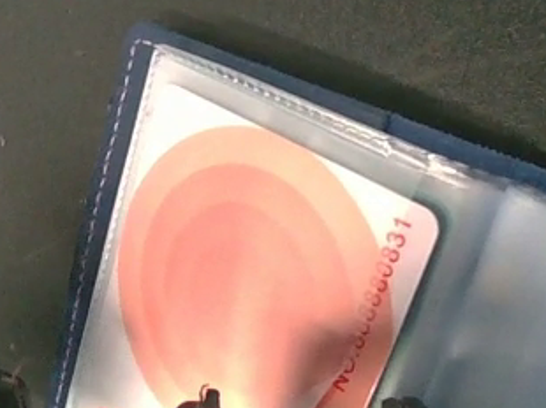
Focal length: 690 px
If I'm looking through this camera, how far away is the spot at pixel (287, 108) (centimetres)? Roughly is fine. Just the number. 10
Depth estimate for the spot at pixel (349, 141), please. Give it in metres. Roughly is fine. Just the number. 0.10
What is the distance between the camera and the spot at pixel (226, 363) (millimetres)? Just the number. 112
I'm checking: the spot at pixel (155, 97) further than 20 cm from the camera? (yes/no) no
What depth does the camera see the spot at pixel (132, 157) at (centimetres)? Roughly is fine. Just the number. 12
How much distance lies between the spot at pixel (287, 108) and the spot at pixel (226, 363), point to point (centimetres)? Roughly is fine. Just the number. 4
